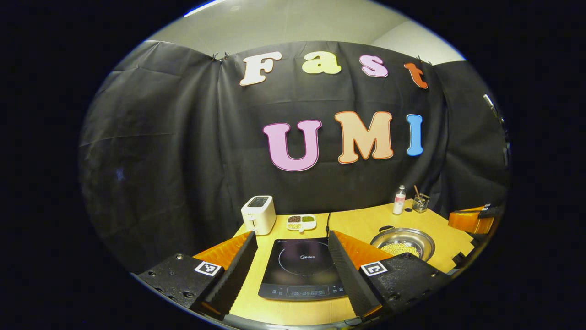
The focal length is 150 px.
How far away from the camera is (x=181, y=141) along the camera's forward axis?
1.852 feet

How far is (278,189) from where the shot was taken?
0.80m

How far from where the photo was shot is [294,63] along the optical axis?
2.127 ft

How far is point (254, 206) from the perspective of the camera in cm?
63.3

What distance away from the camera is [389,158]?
2.316ft

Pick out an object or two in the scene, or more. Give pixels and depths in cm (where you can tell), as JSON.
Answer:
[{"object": "cooktop", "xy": [300, 268], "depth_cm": 35.3}, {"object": "bottle", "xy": [399, 200], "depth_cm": 60.9}, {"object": "white toaster", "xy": [258, 213], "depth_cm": 58.9}, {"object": "small divided dish", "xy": [301, 222], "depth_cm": 70.3}, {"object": "pot", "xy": [404, 239], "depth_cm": 37.8}, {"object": "glass", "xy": [420, 202]}]

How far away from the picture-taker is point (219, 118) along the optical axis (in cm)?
75.0

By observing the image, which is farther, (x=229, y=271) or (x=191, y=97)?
(x=191, y=97)

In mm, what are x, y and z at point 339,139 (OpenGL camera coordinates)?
(238, 173, -712)

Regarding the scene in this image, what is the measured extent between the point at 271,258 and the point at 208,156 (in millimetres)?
668

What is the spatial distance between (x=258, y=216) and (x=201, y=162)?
45.9 centimetres

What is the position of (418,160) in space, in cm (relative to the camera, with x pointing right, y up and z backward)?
(80.1, 6.3, -68.2)

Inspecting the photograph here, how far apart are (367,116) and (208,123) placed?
888 mm

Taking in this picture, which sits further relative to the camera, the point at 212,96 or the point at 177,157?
the point at 212,96

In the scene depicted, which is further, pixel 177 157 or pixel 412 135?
pixel 412 135

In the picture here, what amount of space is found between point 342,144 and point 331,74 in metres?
0.47

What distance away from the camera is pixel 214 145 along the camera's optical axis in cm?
74.9

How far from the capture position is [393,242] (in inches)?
15.14
